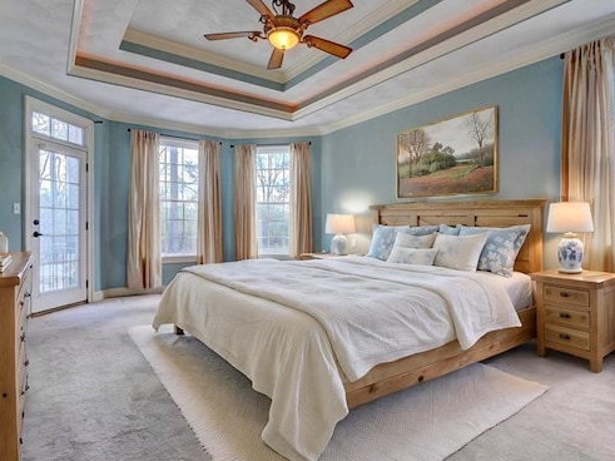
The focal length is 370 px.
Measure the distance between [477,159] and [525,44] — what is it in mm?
1139

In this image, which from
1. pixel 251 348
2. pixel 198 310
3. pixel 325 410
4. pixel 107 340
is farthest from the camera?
pixel 107 340

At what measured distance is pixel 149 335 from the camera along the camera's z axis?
3695mm

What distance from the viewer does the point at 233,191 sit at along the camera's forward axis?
21.2 ft

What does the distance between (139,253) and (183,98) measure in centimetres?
239

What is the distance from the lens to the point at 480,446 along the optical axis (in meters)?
1.83

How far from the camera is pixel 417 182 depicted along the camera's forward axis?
4664mm

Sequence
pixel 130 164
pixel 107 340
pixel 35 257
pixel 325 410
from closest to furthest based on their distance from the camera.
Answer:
pixel 325 410
pixel 107 340
pixel 35 257
pixel 130 164

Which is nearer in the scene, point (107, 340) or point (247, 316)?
point (247, 316)

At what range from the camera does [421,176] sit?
4.61 metres

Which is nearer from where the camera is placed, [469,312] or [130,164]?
[469,312]

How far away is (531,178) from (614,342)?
156cm

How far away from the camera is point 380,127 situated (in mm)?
5258

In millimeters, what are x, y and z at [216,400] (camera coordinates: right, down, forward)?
(-572, 1067, 2367)

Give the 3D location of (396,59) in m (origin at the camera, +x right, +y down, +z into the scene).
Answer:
(0.98, -1.89, 4.07)

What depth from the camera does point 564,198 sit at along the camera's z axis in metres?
3.25

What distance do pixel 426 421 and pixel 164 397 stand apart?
162 cm

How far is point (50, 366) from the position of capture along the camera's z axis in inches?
116

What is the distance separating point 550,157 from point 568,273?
1.14 metres

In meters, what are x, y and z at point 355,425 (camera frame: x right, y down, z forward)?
(0.26, 1.06, 2.03)

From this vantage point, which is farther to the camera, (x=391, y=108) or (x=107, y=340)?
(x=391, y=108)

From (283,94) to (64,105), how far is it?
109 inches

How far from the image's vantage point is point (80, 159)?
5067 mm
